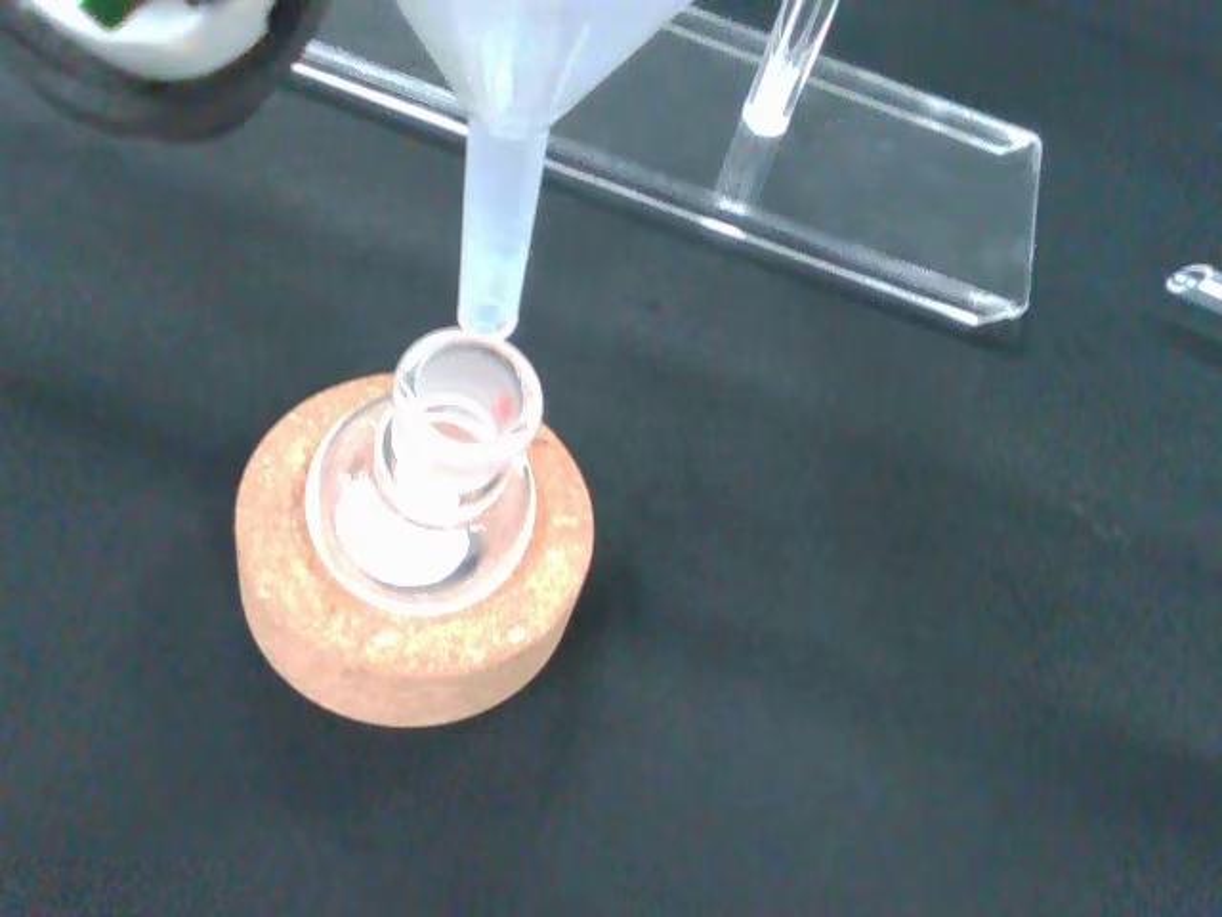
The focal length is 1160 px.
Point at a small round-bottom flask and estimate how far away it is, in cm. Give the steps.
Position in the image: (417, 486)
Endpoints: (312, 464), (531, 478)
Size in pixels = √((531 − 312)² + (478 − 464)²) = 219 px
Actual size ≈ 4.7 cm
Distance from the camera = focal length × actual size ÷ size in pixels = 1160 × 4.7 ÷ 219 = 24.9 cm
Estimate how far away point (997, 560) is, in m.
0.320
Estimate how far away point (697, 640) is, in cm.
28.6
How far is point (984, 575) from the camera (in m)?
0.317
